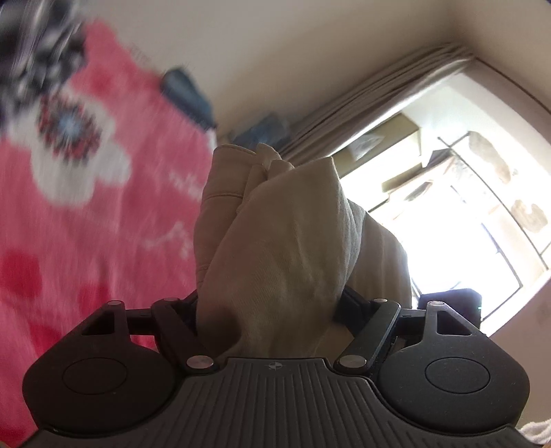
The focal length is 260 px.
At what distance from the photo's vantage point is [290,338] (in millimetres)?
101

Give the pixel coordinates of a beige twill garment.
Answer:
(276, 241)

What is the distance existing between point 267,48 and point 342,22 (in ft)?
1.80

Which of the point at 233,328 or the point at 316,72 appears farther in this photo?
the point at 316,72

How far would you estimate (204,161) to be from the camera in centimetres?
63.9

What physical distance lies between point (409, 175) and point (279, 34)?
167.0 centimetres

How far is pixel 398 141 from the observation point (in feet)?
5.66

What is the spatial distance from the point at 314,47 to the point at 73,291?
5.782 ft

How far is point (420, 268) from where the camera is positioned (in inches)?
96.28

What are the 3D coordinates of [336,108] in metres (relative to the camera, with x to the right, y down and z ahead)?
(0.444, -0.819, 1.657)

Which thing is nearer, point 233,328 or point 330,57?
point 233,328

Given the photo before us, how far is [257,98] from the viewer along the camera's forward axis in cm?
158.3

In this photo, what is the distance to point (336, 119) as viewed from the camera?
1610 millimetres

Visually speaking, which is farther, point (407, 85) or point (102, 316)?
point (407, 85)

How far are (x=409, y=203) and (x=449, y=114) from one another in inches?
40.27

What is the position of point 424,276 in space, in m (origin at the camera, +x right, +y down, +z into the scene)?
(1.637, 0.560, 2.410)

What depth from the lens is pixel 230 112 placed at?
1.61 meters

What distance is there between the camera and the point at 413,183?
2178 millimetres
